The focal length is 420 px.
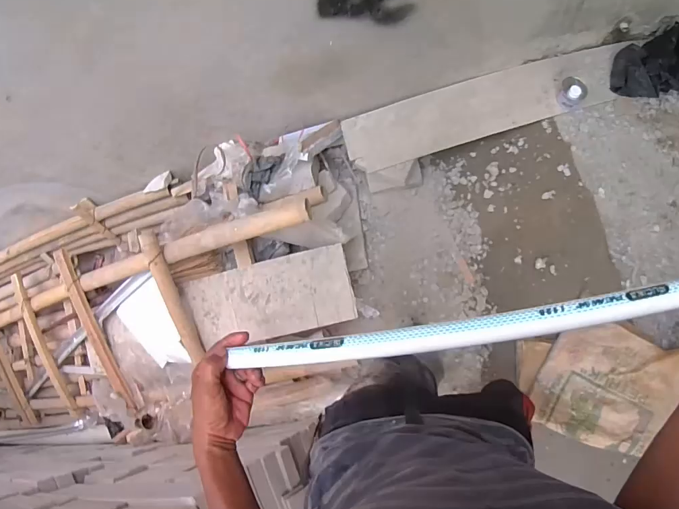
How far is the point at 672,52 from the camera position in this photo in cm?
95.4

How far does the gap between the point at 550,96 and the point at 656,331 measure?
0.892 metres

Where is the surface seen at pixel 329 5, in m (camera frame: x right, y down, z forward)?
(-0.056, -0.608, 0.896)

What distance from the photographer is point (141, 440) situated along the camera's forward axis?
136.9cm

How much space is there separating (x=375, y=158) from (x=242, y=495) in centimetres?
114.0

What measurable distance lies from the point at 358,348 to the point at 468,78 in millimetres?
1260

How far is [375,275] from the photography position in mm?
1471

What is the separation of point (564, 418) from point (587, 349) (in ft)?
0.789

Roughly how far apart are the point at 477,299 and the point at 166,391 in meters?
1.178

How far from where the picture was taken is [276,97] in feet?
4.000

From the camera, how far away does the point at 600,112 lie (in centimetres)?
119.2

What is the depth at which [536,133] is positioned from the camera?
1.273 meters

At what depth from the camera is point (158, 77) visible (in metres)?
1.017

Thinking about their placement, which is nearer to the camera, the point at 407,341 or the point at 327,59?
the point at 407,341

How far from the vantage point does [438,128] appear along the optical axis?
52.65 inches

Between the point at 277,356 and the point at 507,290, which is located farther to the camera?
the point at 507,290

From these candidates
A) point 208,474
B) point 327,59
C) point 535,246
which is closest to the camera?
point 208,474

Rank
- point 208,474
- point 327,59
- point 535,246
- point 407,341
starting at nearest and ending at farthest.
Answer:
point 407,341 → point 208,474 → point 327,59 → point 535,246

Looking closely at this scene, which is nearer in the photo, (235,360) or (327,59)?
(235,360)

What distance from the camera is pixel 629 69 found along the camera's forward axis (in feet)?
3.476

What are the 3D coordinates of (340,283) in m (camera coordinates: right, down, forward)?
(0.002, 0.089, 1.276)

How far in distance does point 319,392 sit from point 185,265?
0.610 meters

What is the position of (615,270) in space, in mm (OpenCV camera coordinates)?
(881, 52, 1126)
